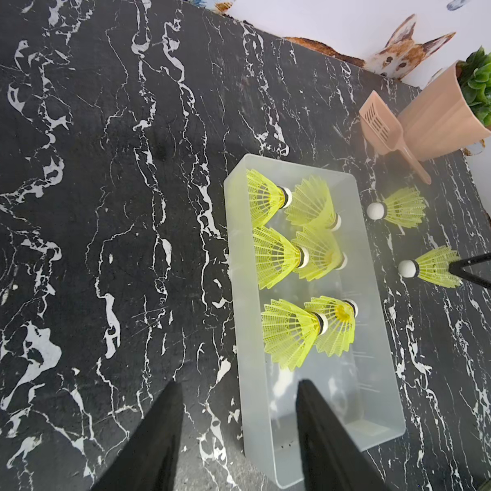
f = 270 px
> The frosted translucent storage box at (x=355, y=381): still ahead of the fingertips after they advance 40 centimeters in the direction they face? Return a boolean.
False
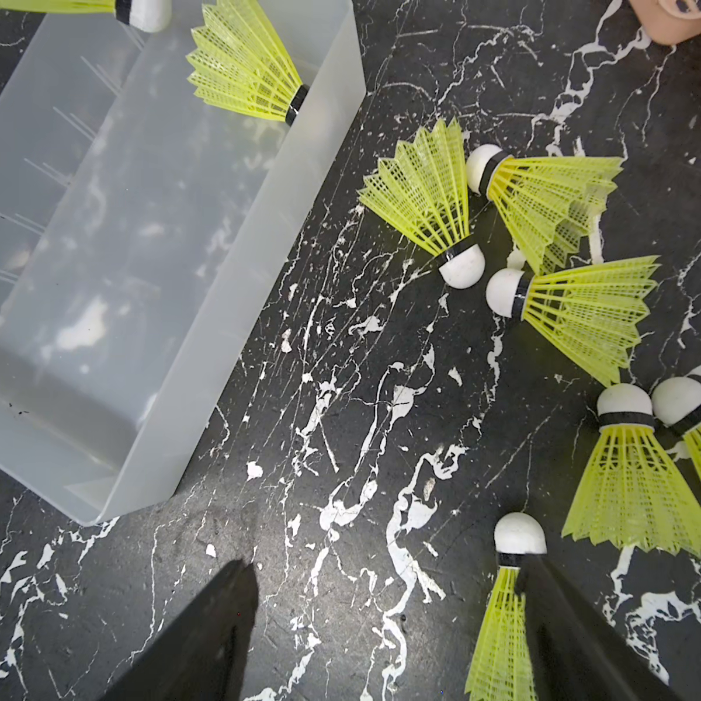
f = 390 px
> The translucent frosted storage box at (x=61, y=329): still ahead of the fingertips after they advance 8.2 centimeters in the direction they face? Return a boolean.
True
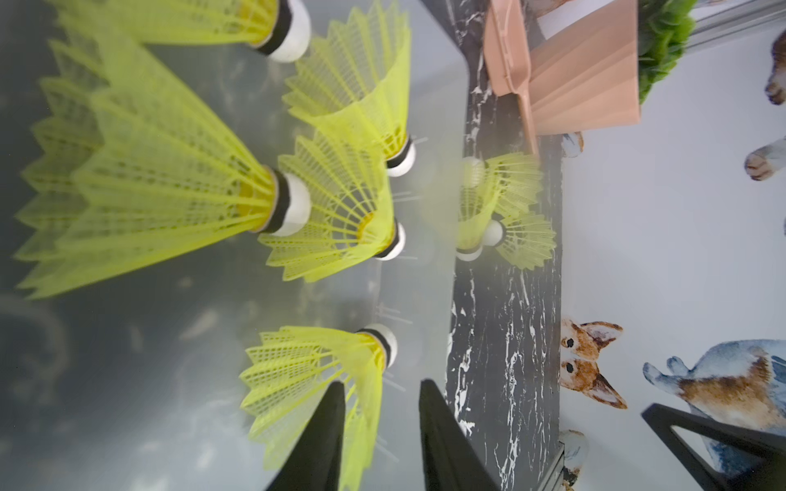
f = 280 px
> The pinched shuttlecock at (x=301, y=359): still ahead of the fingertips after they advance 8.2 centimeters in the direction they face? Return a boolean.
False
